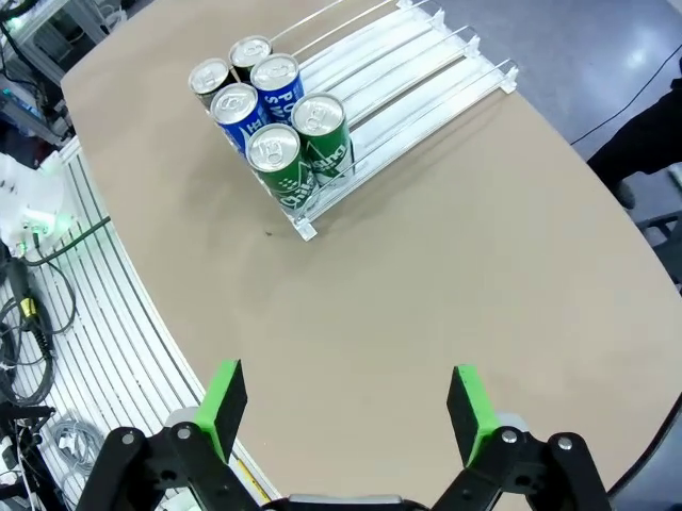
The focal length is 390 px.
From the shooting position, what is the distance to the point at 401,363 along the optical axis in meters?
0.430

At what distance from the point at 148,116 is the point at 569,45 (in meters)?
1.939

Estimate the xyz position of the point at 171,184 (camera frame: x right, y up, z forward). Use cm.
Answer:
(-24.4, 11.7, 51.2)

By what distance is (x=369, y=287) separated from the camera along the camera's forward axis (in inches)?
17.76

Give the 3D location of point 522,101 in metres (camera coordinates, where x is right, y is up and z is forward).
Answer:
(0.265, 0.237, 0.476)

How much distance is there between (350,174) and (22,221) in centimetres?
68.9

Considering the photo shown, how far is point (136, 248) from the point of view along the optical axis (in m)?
0.498

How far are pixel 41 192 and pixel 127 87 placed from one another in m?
0.298

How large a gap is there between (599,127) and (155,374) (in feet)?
6.092

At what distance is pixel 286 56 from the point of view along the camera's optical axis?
366mm

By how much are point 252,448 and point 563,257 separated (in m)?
0.458

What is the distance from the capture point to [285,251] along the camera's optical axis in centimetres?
47.2

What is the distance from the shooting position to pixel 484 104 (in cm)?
48.1

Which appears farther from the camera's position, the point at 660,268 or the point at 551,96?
the point at 551,96

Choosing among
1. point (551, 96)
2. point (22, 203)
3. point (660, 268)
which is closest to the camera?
point (660, 268)

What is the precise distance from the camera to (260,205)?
488 millimetres

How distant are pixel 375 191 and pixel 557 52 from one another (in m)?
1.704

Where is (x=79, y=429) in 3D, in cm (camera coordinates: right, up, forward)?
(-50.8, -32.1, 57.6)

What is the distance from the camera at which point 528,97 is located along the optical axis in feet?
4.660

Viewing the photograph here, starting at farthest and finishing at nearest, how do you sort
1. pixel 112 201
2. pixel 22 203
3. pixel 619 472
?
pixel 22 203, pixel 112 201, pixel 619 472

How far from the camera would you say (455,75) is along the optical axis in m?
0.488

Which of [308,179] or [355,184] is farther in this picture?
[355,184]

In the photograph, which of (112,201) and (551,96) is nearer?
(112,201)
